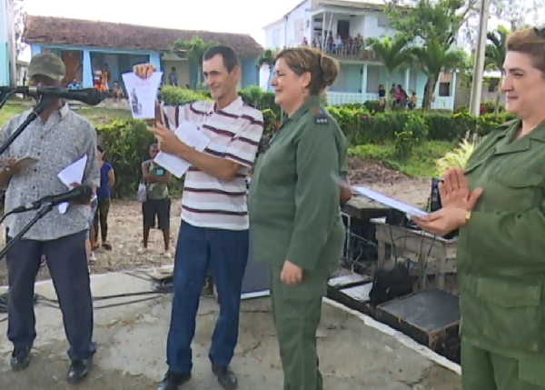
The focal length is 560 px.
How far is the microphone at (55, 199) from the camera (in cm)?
242.4
